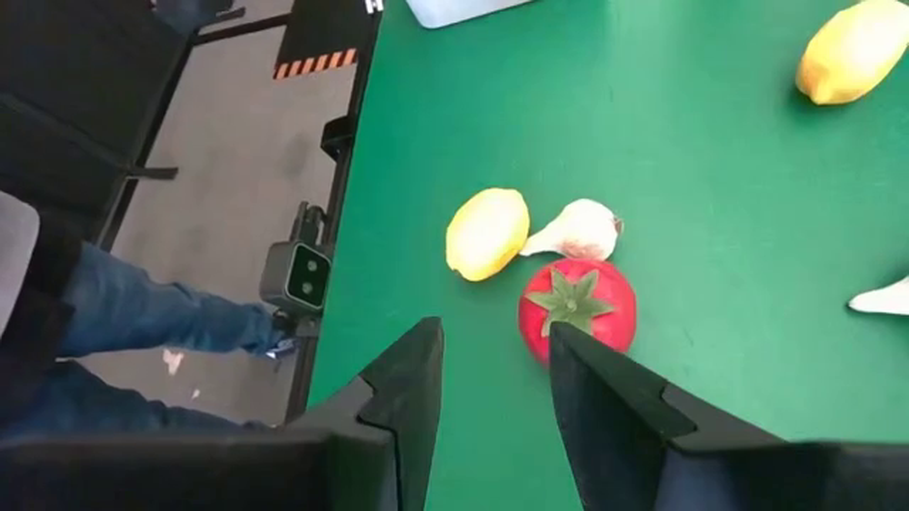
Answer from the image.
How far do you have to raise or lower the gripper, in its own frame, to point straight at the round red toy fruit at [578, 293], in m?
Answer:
Down by 0.048 m.
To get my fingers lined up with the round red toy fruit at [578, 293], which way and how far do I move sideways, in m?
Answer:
Right by 0.055 m.
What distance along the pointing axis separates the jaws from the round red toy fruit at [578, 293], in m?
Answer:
Approximately 0.130 m.
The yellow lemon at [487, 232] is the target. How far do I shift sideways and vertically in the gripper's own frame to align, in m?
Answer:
Right by 0.009 m, then down by 0.033 m.
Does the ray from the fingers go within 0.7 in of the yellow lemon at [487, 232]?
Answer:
No.
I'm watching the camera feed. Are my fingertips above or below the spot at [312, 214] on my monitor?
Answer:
Below.
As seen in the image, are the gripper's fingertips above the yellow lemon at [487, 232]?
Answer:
No.
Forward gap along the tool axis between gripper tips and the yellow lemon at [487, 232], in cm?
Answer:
Approximately 19.1 cm.
